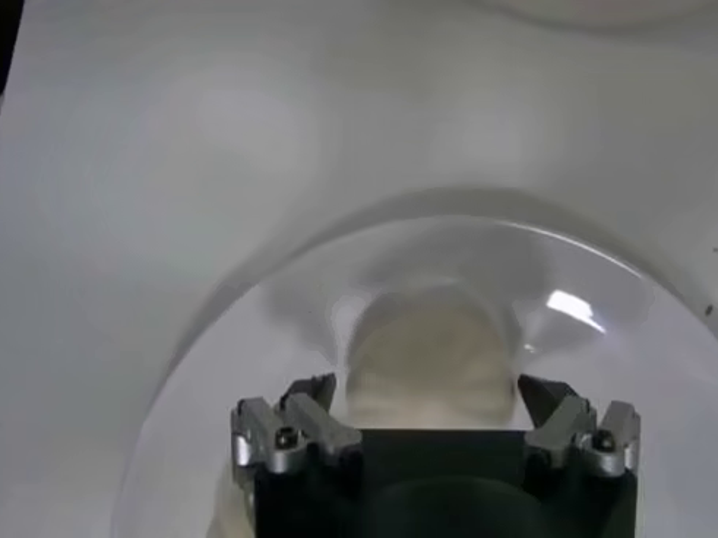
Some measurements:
(1) If you stretched a string from the spot at <714, 117> straight to the spot at <430, 275>, how long would it be?
Solution: 18 centimetres.
(2) From the camera, how far is the spot at <430, 275>?
Solution: 24 centimetres.
(3) What's the distance from my viewpoint to the spot at <323, 224>?
Solution: 26 centimetres.
(4) Need depth of the spot at <474, 177> from the camera.
Solution: 26 centimetres.
(5) what depth is the spot at <698, 31> at
Solution: 26 centimetres.
(6) distance from camera to the spot at <364, 358>?
Solution: 25 centimetres.
(7) Need depth of the spot at <490, 256> from the camera.
Solution: 23 centimetres.
